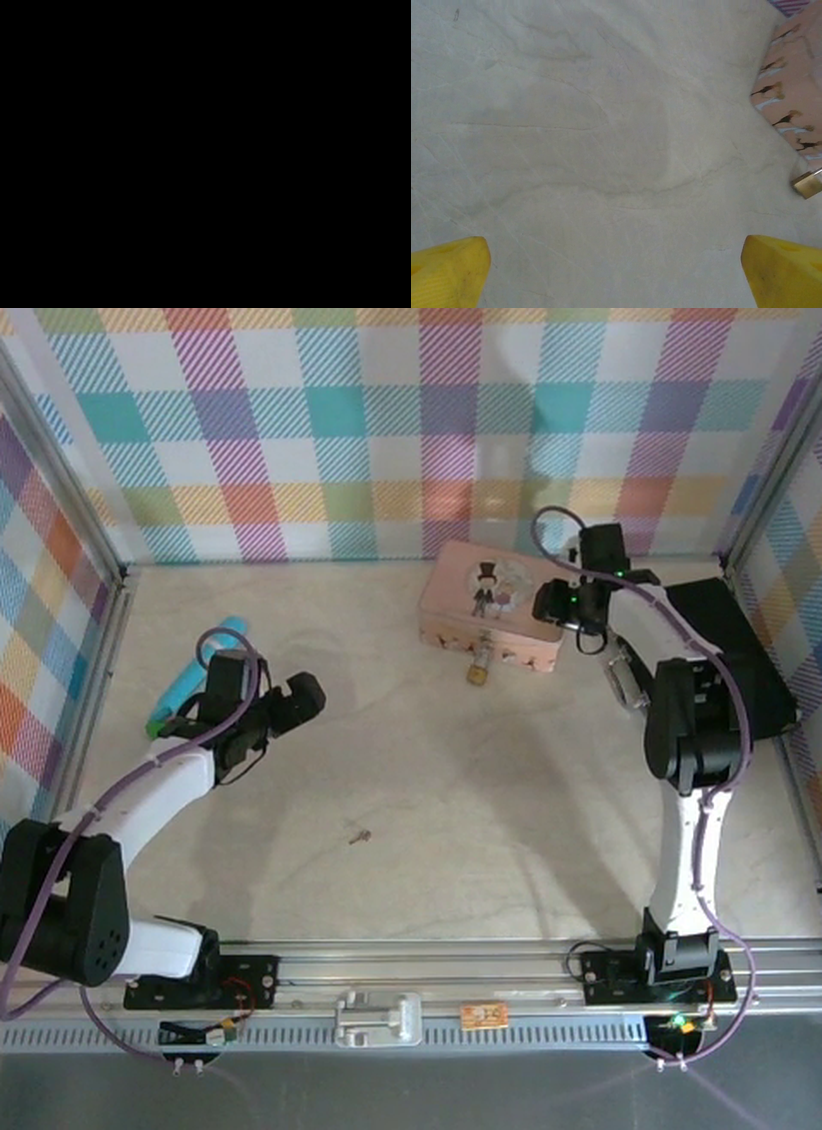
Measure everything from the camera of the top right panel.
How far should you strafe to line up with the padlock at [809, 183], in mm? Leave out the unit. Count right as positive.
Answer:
+245
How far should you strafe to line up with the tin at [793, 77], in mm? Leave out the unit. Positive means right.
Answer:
+197
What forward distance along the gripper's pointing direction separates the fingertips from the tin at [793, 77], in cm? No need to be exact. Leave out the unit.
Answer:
21
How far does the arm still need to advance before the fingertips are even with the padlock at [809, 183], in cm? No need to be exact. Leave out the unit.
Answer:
20
